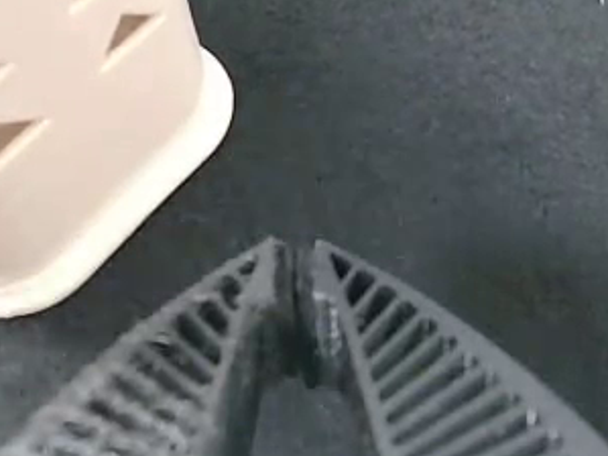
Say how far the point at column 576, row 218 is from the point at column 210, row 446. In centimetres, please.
Looks like 11 cm.
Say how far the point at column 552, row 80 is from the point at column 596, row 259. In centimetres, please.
Looks like 4 cm.
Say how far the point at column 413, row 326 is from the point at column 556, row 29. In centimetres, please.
Looks like 11 cm.
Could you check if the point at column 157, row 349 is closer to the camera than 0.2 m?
Yep
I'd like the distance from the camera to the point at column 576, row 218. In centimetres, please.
Roughly 18 cm.
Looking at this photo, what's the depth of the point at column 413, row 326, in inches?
Looks like 4 in.
